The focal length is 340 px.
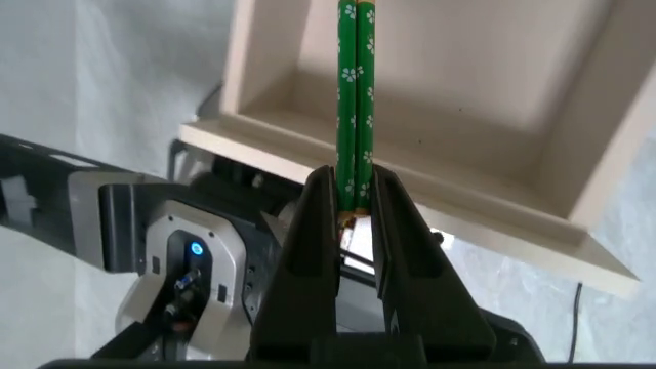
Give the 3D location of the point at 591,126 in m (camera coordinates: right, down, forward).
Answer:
(0.233, -0.051, 0.294)

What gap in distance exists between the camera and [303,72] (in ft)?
1.491

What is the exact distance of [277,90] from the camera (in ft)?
1.377

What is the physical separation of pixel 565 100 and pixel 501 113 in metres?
0.063

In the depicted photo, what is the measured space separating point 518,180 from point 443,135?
10.5cm

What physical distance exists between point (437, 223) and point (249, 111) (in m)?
0.227

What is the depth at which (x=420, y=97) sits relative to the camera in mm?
425

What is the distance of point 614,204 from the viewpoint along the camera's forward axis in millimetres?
714

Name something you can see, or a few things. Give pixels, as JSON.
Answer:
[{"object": "chopsticks", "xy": [349, 195]}]

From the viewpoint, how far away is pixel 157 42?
0.943 meters

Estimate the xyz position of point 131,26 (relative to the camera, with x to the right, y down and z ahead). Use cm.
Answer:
(-55.8, -45.4, 95.4)

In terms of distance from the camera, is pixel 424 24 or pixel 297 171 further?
pixel 424 24

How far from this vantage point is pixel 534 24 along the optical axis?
36.6 centimetres

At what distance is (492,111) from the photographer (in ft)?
1.326

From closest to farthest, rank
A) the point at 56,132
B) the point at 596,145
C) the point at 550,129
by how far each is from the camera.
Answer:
the point at 596,145, the point at 550,129, the point at 56,132

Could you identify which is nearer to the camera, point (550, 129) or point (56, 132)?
point (550, 129)

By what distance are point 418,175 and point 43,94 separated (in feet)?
3.890

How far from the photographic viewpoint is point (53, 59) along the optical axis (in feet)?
3.213
